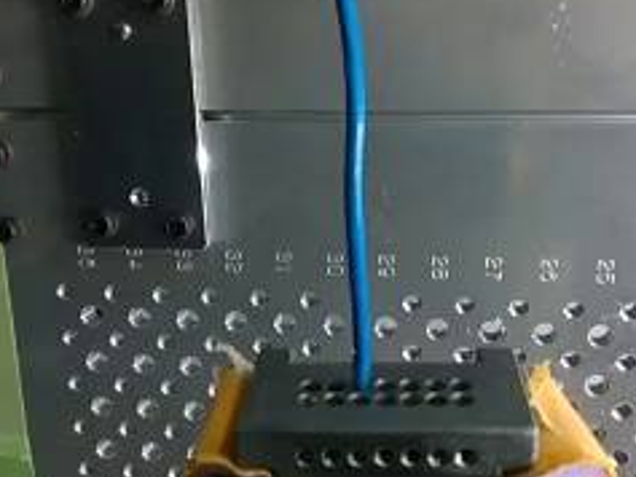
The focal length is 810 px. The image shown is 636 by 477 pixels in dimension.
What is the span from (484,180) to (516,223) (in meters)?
0.02

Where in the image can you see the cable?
(352, 140)

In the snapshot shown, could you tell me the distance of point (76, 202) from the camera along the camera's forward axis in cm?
32.0

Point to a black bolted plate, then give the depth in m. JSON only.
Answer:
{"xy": [127, 105], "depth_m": 0.304}

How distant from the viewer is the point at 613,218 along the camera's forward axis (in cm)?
28.2

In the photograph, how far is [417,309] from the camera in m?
0.30

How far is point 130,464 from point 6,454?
0.182 ft

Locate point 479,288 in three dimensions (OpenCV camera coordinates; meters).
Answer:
(0.060, 0.018, 0.298)

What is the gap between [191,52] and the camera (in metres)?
0.29

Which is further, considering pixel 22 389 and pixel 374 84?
pixel 22 389

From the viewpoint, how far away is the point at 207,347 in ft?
1.07

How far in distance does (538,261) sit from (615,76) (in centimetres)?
6.9

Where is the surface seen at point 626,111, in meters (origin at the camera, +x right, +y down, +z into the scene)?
(0.105, -0.043, 0.272)

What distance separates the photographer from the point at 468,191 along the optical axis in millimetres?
290

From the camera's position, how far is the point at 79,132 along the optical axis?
312 millimetres

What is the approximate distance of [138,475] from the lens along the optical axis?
13.75 inches

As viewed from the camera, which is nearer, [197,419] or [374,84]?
[374,84]

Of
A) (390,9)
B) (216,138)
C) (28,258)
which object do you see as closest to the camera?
(390,9)

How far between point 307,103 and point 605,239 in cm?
11.8
